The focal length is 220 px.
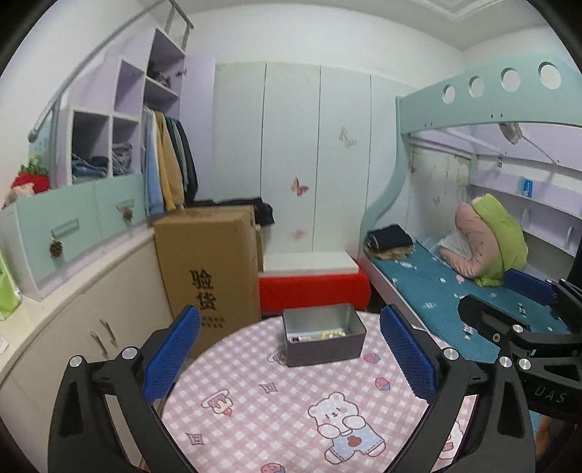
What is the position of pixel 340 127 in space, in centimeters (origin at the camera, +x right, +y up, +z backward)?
(35.4, 86.0, -148.7)

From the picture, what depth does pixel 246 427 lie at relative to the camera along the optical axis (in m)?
0.25

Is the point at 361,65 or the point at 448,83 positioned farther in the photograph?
the point at 361,65

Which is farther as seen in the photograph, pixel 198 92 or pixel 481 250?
pixel 198 92

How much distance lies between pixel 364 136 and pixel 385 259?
0.93 m

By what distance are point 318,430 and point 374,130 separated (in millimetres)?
1801

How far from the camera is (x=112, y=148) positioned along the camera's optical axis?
714mm

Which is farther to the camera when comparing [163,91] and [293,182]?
[293,182]

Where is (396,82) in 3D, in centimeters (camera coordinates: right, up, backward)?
(86.1, 133.8, -135.3)

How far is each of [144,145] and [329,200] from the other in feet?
4.30

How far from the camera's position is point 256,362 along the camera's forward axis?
14.96 inches

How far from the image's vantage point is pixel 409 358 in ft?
0.26

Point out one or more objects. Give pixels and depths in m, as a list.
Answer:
- pink checked cloth (284, 408): 0.286 m
- grey metal tin (323, 342): 0.357 m
- red bench (313, 284): 1.462 m
- teal sheet (437, 287): 1.130 m
- tall cardboard box (207, 269): 0.973 m

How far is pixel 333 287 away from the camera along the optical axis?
1488 millimetres

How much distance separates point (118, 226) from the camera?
762mm

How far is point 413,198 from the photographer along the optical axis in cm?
168.6

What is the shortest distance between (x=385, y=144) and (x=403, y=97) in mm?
439

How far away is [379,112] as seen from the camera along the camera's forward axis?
4.745 feet
